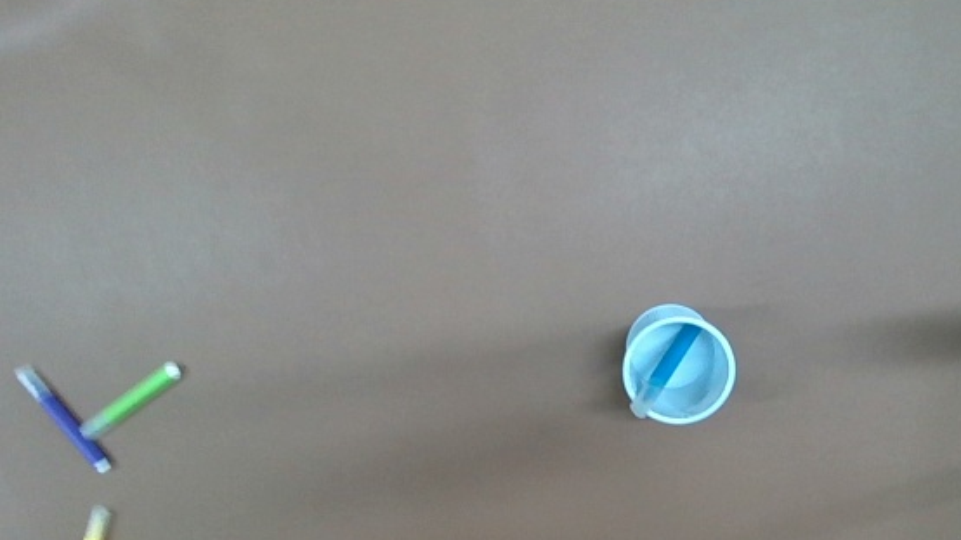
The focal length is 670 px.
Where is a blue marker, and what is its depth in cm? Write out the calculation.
Pixel: (52, 405)
Edges: (21, 368), (108, 470)
Size in pixels = √((108 − 21)² + (470 − 368)²) = 134 px
Real size ≈ 13.9 cm
Depth = focal length × real size / size in pixels = 670 × 13.9 / 134 = 69.5 cm
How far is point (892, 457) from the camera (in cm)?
63.8
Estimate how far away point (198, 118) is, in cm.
63.9
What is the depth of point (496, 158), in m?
0.619
